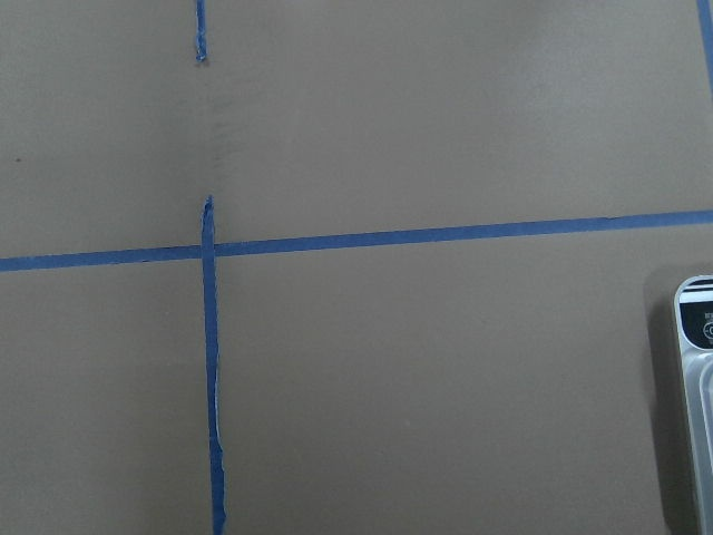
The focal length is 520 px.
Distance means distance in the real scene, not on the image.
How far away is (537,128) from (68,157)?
1.184 ft

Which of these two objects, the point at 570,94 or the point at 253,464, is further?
the point at 570,94

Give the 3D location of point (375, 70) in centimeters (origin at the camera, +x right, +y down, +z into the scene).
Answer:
(1.5, -15.5, 40.3)

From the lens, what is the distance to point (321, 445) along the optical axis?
1.234ft

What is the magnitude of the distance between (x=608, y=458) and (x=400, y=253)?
21.1 centimetres

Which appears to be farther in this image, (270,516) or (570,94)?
(570,94)

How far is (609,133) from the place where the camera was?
1.301 ft

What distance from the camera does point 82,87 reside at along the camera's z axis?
1.322 feet

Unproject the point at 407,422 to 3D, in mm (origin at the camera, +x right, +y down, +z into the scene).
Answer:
(36, 111, 377)

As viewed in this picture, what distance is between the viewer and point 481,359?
1.251ft

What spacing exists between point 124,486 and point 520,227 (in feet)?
1.141

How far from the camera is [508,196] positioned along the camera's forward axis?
39.3 cm

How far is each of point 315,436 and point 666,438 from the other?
10.03 inches

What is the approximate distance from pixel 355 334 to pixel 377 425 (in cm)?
6.7

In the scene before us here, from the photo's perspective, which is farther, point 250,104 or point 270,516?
point 250,104

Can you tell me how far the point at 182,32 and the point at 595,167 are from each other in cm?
33.7

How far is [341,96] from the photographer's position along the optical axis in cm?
40.1

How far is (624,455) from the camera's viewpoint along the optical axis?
374mm

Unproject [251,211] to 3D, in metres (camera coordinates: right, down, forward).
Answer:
(-0.080, -0.045, 0.393)

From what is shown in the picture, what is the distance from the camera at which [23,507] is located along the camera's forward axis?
1.226 feet

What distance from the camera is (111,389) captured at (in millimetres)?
381
